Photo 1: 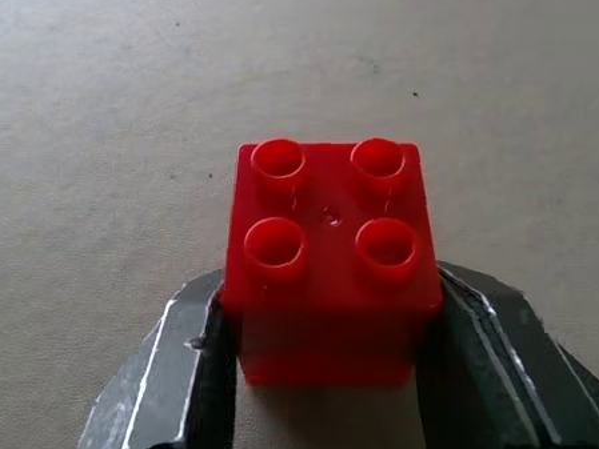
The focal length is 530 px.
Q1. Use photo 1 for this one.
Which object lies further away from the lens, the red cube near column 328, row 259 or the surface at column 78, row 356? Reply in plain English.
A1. The surface at column 78, row 356, I'd say.

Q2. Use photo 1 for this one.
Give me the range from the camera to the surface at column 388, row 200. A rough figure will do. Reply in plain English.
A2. It's roughly 85 mm from the lens.

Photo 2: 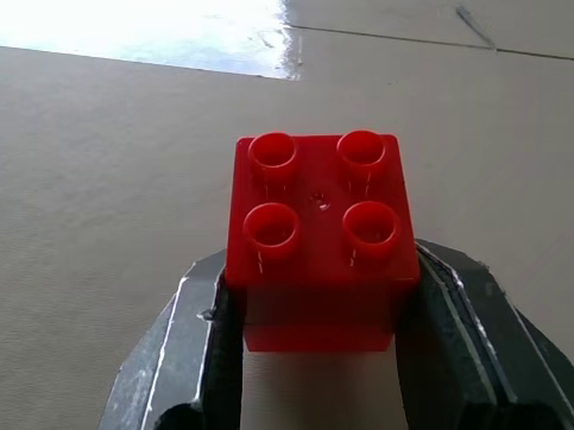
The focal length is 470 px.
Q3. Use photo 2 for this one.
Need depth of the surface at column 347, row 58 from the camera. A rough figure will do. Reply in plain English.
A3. The surface at column 347, row 58 sits about 162 mm away.

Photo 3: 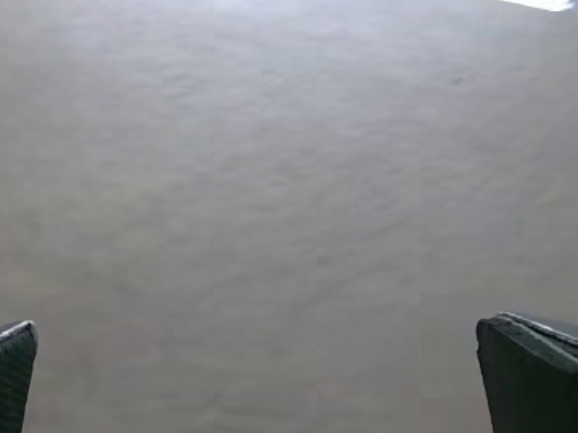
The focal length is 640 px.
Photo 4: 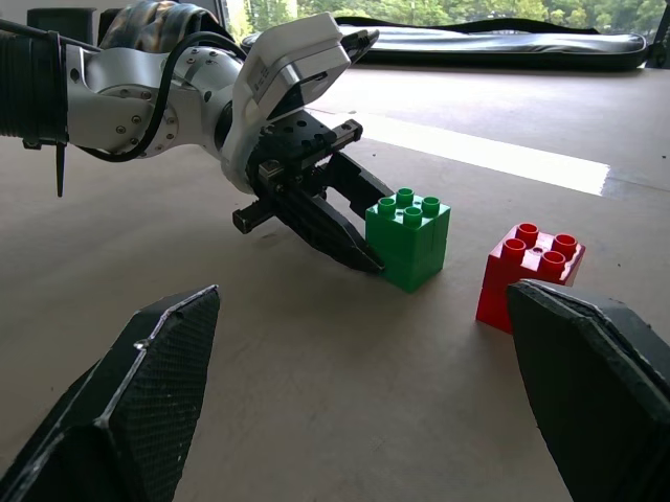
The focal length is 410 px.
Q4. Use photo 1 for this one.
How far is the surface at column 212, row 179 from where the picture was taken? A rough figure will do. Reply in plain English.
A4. The depth is 130 mm.

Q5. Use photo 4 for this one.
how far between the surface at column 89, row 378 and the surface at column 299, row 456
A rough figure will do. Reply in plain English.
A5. My estimate is 103 mm.

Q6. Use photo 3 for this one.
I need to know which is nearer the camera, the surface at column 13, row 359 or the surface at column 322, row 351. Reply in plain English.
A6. The surface at column 13, row 359, it seems.

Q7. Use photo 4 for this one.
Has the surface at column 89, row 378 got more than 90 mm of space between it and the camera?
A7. nope

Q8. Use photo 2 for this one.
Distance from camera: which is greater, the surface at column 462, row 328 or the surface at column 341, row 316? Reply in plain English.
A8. The farther one is the surface at column 341, row 316.

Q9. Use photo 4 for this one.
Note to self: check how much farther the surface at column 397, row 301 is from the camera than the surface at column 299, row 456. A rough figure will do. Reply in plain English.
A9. Roughly 63 mm.

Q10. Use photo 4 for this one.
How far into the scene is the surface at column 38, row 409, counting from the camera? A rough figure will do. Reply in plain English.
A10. Roughly 171 mm.

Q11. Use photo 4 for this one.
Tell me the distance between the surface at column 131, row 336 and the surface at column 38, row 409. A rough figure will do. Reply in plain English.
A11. About 143 mm, straight-line.

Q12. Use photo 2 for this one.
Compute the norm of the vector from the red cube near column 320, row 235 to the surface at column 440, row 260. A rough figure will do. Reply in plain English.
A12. Best guess: 20 mm.

